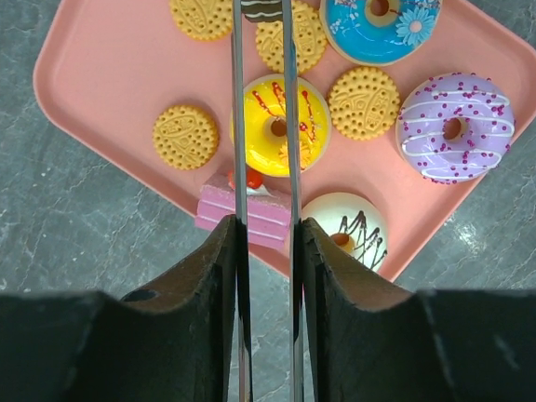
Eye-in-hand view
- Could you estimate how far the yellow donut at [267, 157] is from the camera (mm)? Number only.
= 241
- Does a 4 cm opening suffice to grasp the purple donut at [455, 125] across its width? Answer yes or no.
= no
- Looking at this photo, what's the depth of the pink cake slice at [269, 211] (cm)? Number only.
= 25.0
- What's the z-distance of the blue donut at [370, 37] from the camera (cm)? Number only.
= 21.0
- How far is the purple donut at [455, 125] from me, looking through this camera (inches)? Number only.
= 9.2
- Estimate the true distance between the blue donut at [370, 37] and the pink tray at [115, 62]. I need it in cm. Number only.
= 18.1
